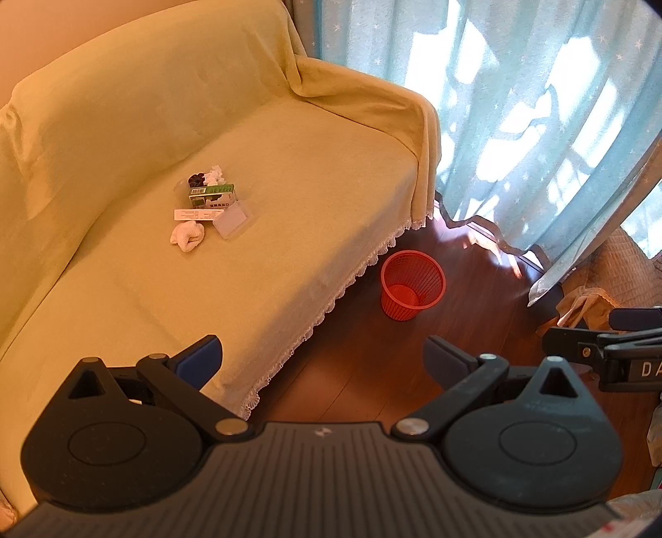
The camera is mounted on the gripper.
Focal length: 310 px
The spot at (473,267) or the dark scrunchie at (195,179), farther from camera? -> spot at (473,267)
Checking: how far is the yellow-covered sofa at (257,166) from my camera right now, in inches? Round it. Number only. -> 32
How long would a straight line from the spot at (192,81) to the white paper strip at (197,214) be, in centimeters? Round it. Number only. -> 39
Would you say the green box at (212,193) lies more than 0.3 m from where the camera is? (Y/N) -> Y
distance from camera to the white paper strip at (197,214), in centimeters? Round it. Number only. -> 67
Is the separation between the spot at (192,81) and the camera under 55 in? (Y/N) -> Y
